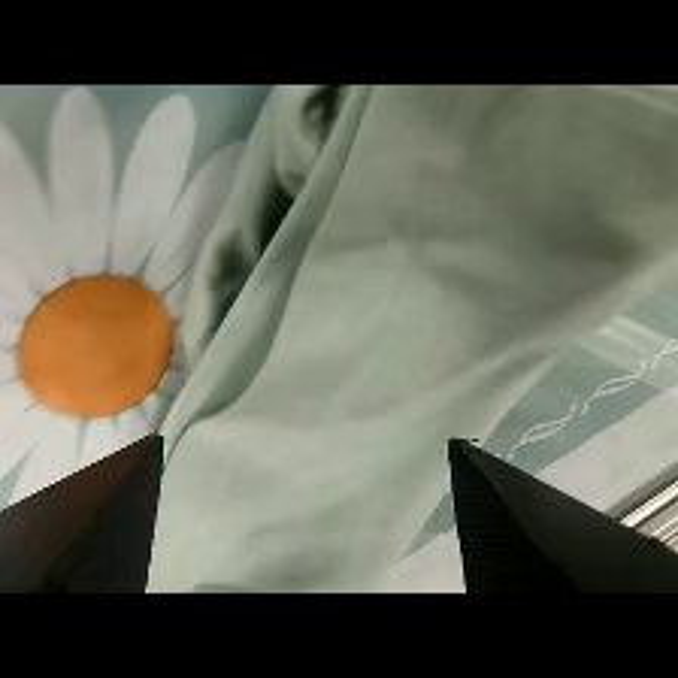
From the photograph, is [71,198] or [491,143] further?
[491,143]

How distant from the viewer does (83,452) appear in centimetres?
19.0

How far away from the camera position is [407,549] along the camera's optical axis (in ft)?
0.871

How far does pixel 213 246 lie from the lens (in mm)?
185

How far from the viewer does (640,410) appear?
0.980ft

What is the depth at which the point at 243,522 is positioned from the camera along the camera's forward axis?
224 mm

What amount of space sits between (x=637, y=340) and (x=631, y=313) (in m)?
0.014

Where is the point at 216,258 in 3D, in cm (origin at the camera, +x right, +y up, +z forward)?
(-2.5, 2.4, 18.7)

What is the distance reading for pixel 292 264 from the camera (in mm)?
198

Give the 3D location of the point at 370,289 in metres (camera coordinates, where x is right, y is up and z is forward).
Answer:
(0.016, 0.018, 0.212)

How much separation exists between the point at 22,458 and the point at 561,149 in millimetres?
178

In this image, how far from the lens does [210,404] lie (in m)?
0.202

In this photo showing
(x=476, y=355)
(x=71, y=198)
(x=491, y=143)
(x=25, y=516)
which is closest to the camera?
(x=25, y=516)

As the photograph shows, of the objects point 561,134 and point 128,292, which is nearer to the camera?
point 128,292

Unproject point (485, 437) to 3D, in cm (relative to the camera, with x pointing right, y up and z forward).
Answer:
(6.1, -3.1, 26.1)

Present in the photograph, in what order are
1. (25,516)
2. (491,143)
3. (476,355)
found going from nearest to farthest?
1. (25,516)
2. (491,143)
3. (476,355)

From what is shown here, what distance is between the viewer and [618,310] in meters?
0.267

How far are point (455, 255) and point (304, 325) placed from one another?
0.053 metres

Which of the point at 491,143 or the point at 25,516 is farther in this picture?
the point at 491,143

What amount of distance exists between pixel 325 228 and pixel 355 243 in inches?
0.42

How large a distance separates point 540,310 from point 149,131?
14.4 centimetres

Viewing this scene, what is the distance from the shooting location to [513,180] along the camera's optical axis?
21.8 centimetres

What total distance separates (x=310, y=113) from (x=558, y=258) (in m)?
0.104
